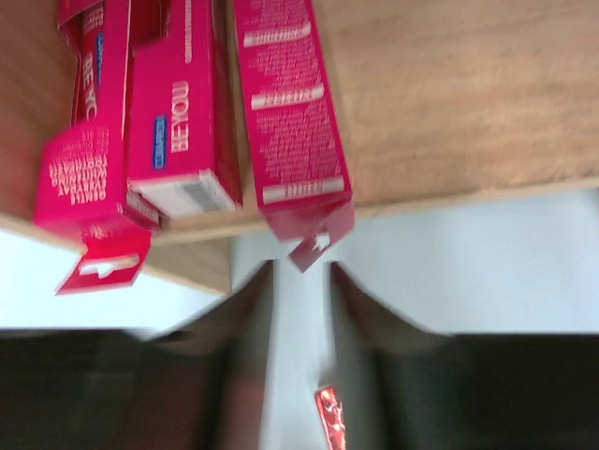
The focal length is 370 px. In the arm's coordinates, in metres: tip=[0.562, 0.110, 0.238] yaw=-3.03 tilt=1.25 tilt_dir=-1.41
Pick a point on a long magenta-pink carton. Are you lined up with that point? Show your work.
Long magenta-pink carton: pixel (298, 159)
Where the gripper would land if lowered straight down: (301, 269)
Gap right in the picture: about 0.004 m
Gap up in the picture: about 0.030 m
Picture right, in the arm's axes = (cos(yaw), sin(yaw)) = (cos(-3.03), sin(-3.03)) = (-0.994, -0.111)
Picture up, in the arm's axes = (-sin(yaw), cos(yaw)) = (0.111, -0.994)
Move = gap right * picture right + gap up * picture up = 0.004 * (-0.994, -0.111) + 0.030 * (0.111, -0.994) = (-0.001, -0.030) m
Target = tip + move = (0.562, 0.110) + (-0.001, -0.030) = (0.561, 0.080) m
Length of the move = sqrt((-0.001)^2 + (-0.030)^2) = 0.030 m
Lined up (within 0.02 m)? 0.030 >= 0.02, so no
